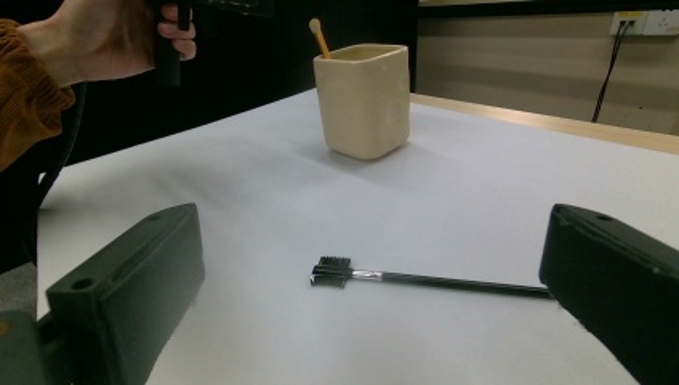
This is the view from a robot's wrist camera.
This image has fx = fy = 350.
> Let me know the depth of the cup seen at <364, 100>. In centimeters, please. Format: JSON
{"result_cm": 35}
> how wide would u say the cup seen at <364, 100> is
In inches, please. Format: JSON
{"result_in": 4}
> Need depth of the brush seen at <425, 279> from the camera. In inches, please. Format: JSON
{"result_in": 9}
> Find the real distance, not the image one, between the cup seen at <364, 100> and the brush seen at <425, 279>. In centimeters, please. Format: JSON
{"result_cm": 19}
